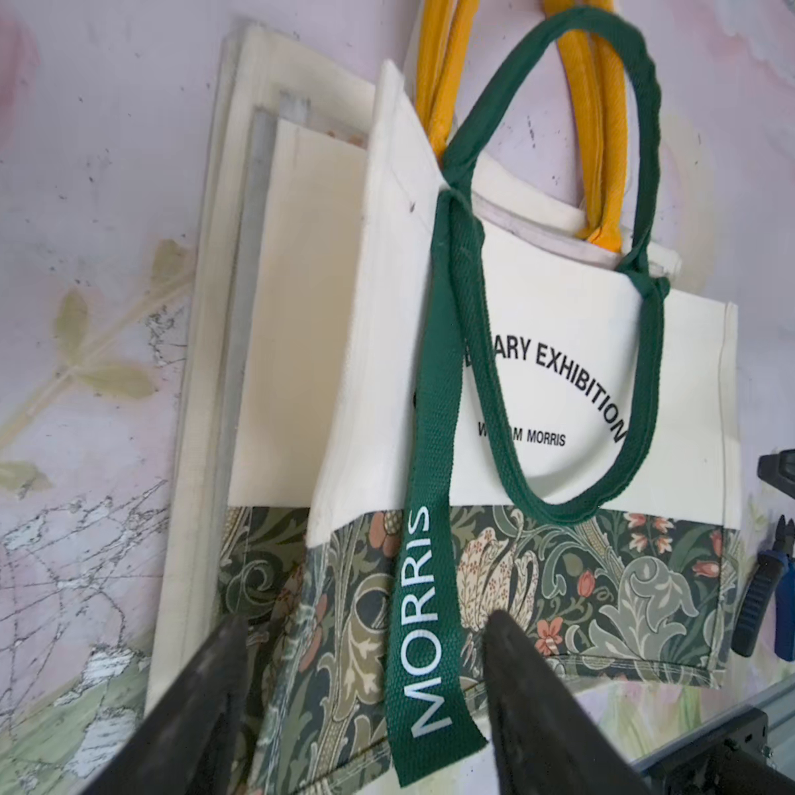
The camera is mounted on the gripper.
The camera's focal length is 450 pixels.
Q1. For the tool to point directly at the green strap, does it move up or down in the camera picture?
A1. Should be down.

Q2. Can you confirm the green strap lies to the right of the end effector?
A2. yes

Q3. How far must the end effector move forward until its tips are level with the green strap? Give it in cm.
A3. Close to 4.9 centimetres.

